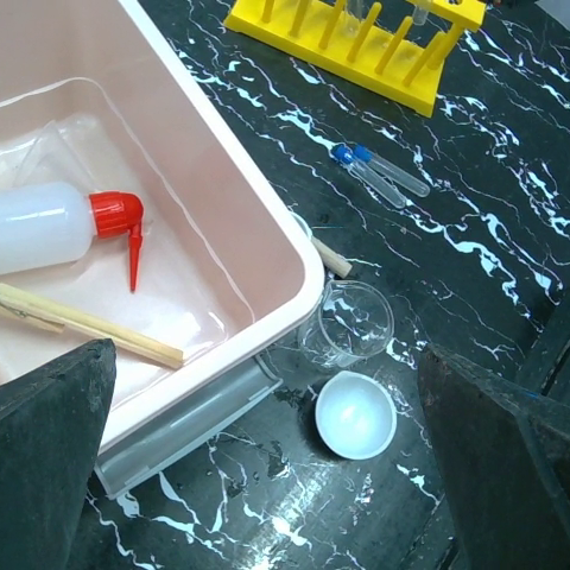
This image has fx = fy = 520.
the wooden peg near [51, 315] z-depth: 349 millimetres
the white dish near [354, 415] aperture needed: 65 millimetres
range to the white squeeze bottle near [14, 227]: 350 millimetres
